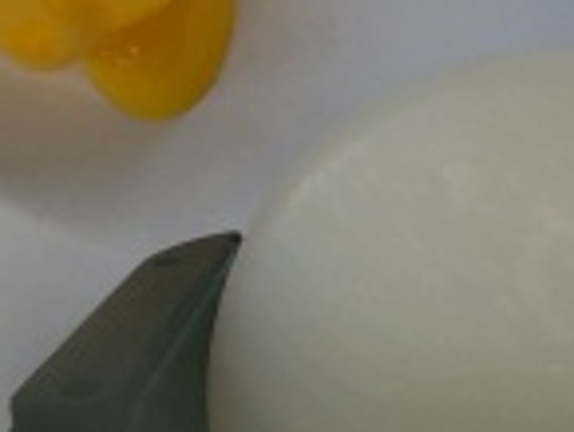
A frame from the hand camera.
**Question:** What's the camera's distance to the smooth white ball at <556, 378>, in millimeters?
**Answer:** 61

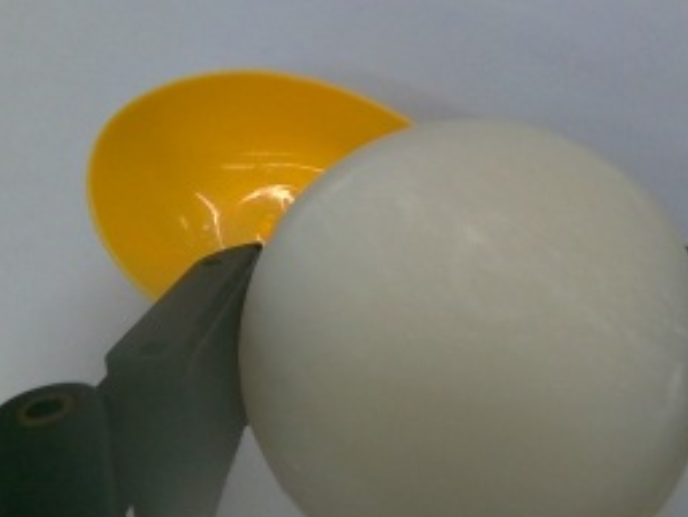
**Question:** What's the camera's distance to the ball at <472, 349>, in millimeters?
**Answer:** 64

